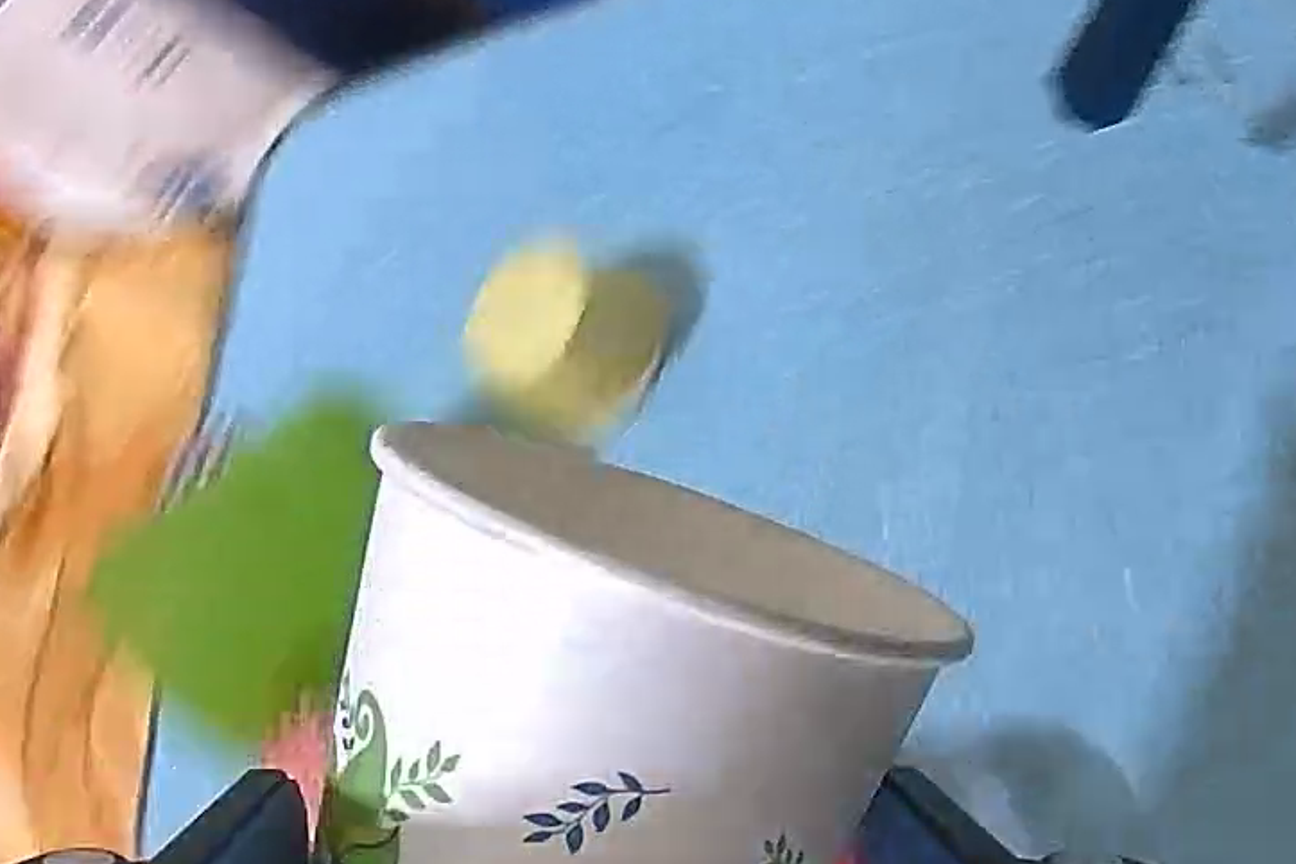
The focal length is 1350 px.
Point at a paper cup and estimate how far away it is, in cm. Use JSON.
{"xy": [622, 712], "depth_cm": 11.8}
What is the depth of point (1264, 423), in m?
0.246
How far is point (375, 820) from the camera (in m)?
0.132
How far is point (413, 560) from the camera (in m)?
0.128
